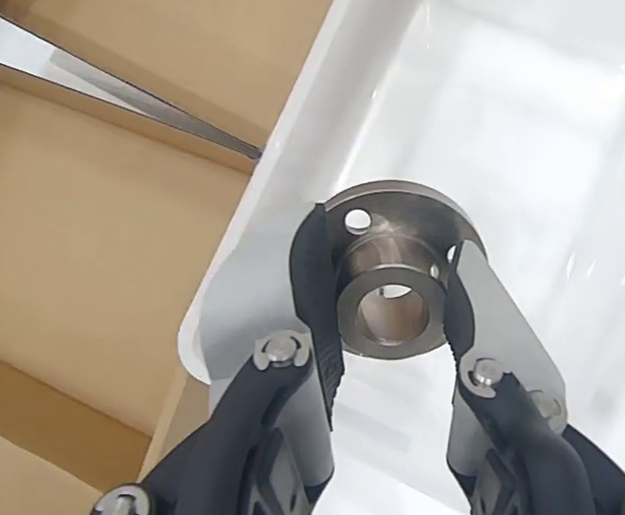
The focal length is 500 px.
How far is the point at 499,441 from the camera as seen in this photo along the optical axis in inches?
3.10

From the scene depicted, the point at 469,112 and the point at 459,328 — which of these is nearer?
the point at 459,328

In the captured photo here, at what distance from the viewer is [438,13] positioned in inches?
13.11

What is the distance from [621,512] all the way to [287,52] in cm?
34.8

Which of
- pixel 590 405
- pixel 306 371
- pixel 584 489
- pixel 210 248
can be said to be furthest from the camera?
pixel 210 248

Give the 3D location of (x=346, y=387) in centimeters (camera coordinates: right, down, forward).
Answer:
(2.3, 8.7, 33.1)

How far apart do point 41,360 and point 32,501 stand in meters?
0.10

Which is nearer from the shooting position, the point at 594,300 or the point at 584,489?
the point at 584,489

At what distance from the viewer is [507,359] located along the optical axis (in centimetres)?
9.2

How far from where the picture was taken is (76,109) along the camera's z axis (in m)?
0.38

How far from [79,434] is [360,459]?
0.614 feet

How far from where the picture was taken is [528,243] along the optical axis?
1.017 feet

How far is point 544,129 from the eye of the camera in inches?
12.28

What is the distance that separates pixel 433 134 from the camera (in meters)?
0.33

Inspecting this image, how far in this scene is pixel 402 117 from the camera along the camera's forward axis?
1.098ft

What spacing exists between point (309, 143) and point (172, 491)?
0.794 feet

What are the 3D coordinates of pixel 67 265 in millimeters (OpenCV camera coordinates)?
(-181, 6, 380)
